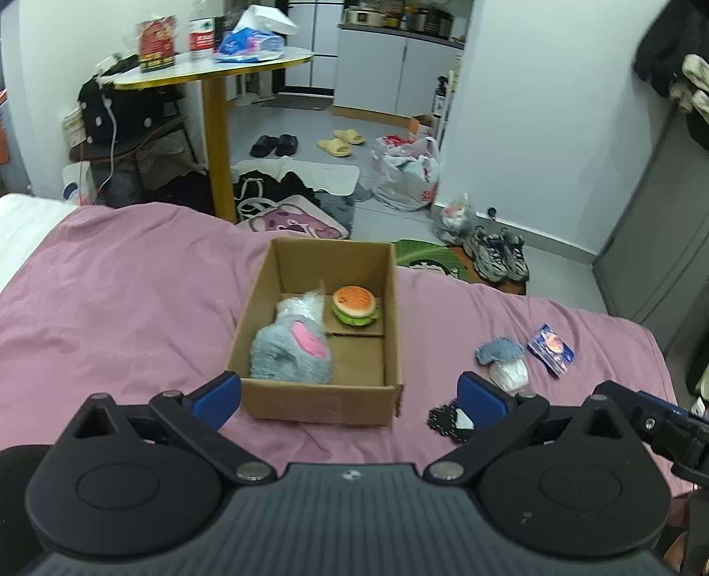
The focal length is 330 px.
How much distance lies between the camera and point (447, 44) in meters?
1.619

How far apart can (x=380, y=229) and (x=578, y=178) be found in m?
0.873

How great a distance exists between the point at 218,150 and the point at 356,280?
2.332 ft

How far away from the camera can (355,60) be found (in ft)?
6.004

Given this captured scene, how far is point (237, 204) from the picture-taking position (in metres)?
1.154

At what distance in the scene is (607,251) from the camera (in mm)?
1176

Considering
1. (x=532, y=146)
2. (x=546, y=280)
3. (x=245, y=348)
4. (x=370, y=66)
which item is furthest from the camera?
(x=370, y=66)

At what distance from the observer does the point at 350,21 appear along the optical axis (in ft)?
5.481

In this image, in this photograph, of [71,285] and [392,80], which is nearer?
[71,285]

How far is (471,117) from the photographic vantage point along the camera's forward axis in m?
1.037

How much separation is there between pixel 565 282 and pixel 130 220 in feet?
4.905

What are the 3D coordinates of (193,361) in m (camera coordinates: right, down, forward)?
(-0.182, 0.075, 0.351)

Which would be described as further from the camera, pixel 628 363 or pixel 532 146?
pixel 532 146

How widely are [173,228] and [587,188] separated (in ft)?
4.745

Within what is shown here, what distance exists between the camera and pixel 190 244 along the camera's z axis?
18.55 inches

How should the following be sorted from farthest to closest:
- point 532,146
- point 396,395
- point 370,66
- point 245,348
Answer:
point 370,66 > point 532,146 > point 245,348 > point 396,395

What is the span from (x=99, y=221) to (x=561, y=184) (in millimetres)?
1512

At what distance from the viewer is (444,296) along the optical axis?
45.7 cm

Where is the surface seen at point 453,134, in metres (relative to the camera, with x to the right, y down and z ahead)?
(0.400, -0.624, 1.120)

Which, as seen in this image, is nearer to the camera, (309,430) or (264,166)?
(309,430)

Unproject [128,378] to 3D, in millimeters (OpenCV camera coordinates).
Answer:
(-263, 96, 319)

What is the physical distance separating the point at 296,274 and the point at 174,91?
1.155m

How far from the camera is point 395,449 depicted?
0.306 meters
